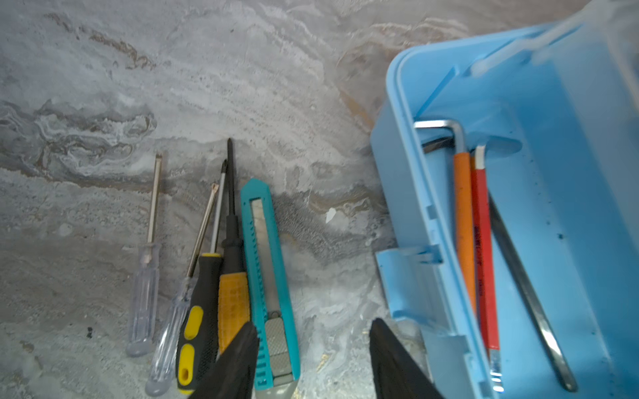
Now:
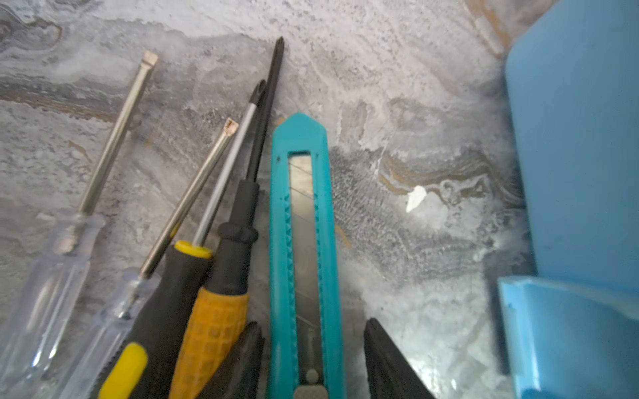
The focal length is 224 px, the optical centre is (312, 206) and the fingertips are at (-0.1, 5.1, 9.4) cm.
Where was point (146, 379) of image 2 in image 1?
[204, 320]
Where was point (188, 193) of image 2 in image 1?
[202, 225]
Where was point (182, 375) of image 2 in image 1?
[222, 314]
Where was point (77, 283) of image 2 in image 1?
[156, 281]
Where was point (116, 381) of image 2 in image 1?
[190, 323]
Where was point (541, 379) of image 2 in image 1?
[401, 303]
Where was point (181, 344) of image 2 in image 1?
[218, 301]
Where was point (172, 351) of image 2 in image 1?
[213, 305]
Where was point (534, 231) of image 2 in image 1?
[393, 225]
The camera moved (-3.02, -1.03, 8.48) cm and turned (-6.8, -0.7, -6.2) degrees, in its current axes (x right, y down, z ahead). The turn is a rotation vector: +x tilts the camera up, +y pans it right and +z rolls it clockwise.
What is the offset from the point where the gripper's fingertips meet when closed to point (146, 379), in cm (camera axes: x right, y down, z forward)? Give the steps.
Match in image 1: (204, 320)
Lens distortion: small
With the camera's turn undone = (204, 320) rotated by (6.8, 0.7, 6.2) degrees = (203, 277)
Disparity in y = 277 - 379 = -102 px
Pixels from centre = 277 - 206 = 71 px
Depth = (focal length * move down - pixels from centre * move ahead) / disparity = (224 * (-1.03) - 71 * 8.48) / (-102) = (-230.72 - 602.08) / (-102) = -832.8 / (-102) = 8.2 cm
Right of the camera ≈ -6.1 cm
Down from the camera ≈ 5.9 cm
Offset = (right, down, depth) - fingertips = (-6.1, 5.9, 8.2) - (-0.1, 5.1, 9.4) = (-6.0, 0.8, -1.2) cm
Would the fingertips close on that exact spot? no
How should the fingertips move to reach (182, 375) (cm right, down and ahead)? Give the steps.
Match in image 1: (222, 314)
Lens distortion: small
With the camera's turn undone = (222, 314) rotated by (6.8, 0.7, 6.2) degrees = (220, 273)
Disparity in y = 273 - 375 = -102 px
Pixels from centre = 273 - 206 = 67 px
Depth = (focal length * move down - pixels from centre * move ahead) / disparity = (224 * (-1.03) - 67 * 8.48) / (-102) = (-230.72 - 568.16) / (-102) = -798.88 / (-102) = 7.8 cm
Right of the camera ≈ -4.6 cm
Down from the camera ≈ 5.5 cm
Offset = (right, down, depth) - fingertips = (-4.6, 5.5, 7.8) - (-0.1, 5.1, 9.4) = (-4.5, 0.4, -1.6) cm
Would the fingertips close on that exact spot? maybe
